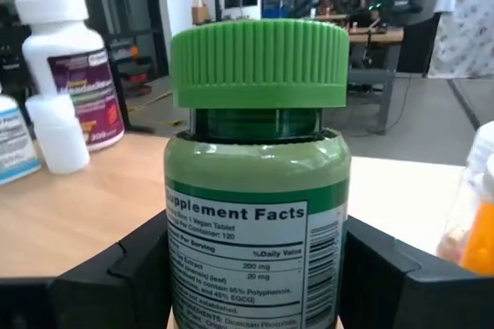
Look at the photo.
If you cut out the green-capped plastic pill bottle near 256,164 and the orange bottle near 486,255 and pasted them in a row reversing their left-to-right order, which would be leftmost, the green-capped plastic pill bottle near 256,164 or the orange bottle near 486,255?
the orange bottle
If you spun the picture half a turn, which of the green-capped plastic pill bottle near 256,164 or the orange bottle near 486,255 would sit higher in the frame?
the orange bottle
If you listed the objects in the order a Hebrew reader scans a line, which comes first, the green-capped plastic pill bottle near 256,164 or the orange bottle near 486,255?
the orange bottle
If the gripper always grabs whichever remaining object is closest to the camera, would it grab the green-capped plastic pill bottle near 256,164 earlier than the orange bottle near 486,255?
yes
